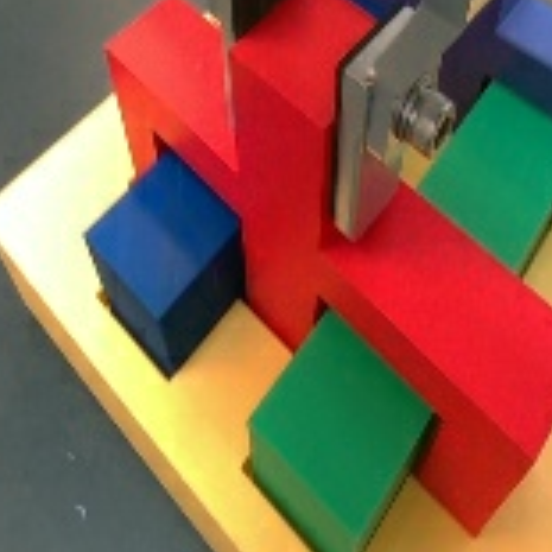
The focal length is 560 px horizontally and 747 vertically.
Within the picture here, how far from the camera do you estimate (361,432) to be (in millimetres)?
148

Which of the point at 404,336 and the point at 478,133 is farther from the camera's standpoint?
the point at 478,133

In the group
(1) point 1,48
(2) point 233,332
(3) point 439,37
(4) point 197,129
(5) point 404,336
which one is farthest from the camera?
(1) point 1,48

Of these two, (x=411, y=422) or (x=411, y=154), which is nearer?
(x=411, y=422)

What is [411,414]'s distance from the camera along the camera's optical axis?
0.490 ft

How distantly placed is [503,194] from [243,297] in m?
0.093

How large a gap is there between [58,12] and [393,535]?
12.80 inches

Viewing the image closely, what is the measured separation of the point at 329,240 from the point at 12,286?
189mm

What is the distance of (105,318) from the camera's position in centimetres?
19.7

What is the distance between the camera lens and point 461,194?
7.20 inches

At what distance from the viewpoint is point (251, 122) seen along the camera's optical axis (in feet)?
0.456

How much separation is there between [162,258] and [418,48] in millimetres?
98

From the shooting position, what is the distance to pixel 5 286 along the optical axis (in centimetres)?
27.0

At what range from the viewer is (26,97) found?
0.327 m

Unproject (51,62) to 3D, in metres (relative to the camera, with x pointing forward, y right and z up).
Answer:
(0.340, -0.138, 0.099)

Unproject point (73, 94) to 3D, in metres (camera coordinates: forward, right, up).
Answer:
(0.328, -0.120, 0.081)

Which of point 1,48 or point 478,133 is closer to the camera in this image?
point 478,133

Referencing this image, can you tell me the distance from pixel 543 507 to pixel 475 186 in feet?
0.256

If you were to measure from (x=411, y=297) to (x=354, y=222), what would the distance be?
0.021 m

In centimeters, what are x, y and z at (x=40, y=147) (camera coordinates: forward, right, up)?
(30.9, -13.1, 5.4)

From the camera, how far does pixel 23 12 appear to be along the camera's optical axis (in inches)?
14.27

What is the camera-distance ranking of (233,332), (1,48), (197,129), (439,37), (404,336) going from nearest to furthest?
(439,37) < (404,336) < (197,129) < (233,332) < (1,48)

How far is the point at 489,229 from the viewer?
0.577ft
